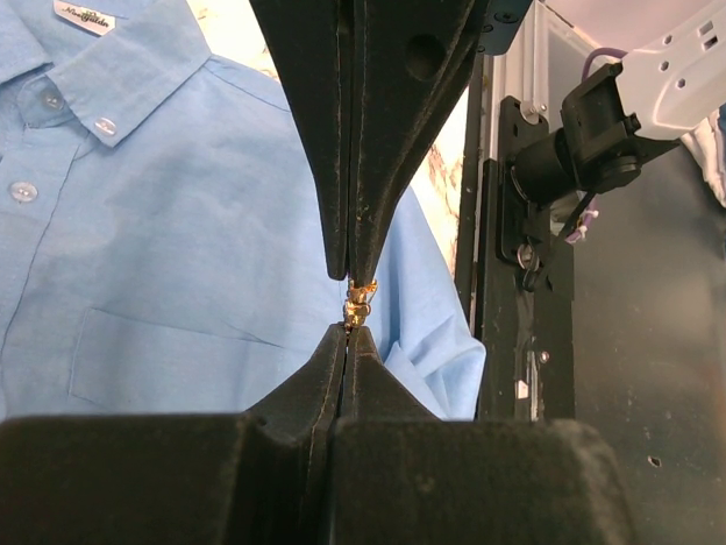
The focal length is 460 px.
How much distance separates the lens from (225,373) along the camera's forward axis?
0.891 feet

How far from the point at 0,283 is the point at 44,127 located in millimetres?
99

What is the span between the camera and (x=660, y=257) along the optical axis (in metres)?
0.598

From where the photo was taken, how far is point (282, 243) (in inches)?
12.49

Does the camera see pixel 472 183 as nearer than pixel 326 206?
No

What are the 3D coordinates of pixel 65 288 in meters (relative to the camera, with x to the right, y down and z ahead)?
(-0.151, 0.008, 0.231)

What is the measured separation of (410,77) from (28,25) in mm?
291

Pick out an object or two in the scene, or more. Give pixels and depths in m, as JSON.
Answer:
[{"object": "brooch", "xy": [357, 305], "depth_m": 0.144}]

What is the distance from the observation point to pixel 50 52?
10.66 inches

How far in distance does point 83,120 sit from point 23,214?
0.217 ft

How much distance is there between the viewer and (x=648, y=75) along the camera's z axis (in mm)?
330

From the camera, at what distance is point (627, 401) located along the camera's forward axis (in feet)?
1.591

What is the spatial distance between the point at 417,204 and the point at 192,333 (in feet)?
0.649

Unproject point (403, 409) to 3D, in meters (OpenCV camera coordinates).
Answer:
(0.007, 0.024, 0.081)

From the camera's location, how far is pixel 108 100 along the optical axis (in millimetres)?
273

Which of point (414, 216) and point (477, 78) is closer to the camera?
point (414, 216)

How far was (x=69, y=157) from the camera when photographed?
259 millimetres

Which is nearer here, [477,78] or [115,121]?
[115,121]
